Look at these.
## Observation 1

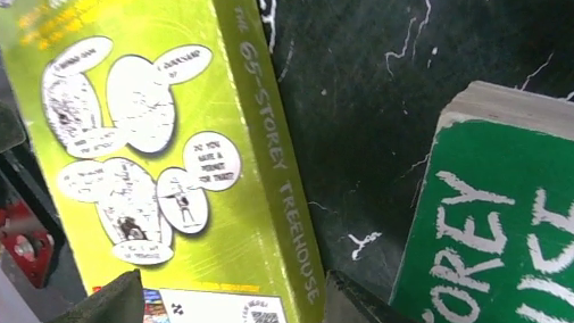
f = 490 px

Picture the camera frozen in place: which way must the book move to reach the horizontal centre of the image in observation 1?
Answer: right
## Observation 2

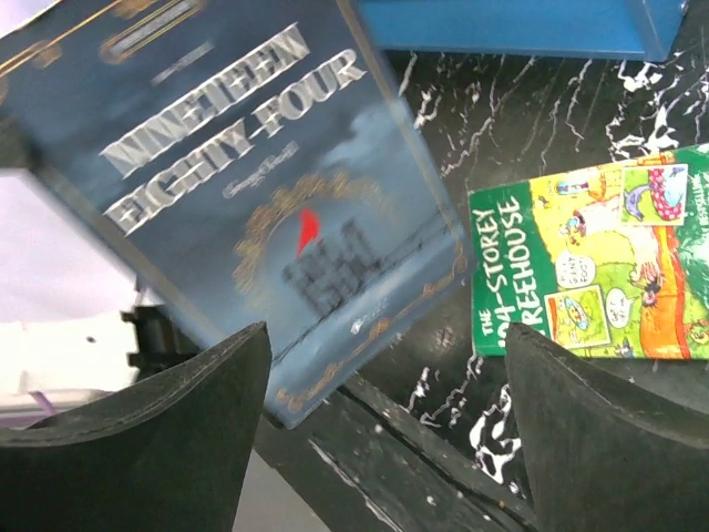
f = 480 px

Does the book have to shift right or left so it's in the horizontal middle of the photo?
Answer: left
